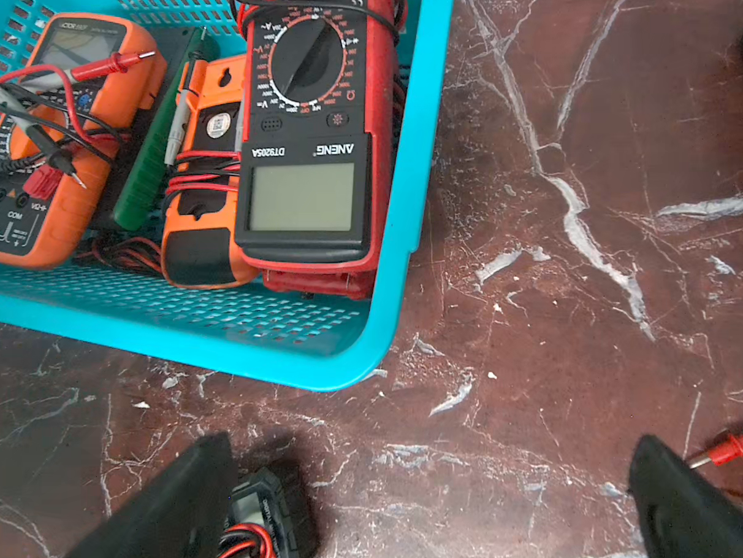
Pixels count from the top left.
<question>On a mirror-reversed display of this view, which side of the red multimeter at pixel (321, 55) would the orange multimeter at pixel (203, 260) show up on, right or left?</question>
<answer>right</answer>
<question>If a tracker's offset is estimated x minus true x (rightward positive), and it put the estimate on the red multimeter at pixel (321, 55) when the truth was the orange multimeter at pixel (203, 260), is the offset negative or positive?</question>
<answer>positive</answer>
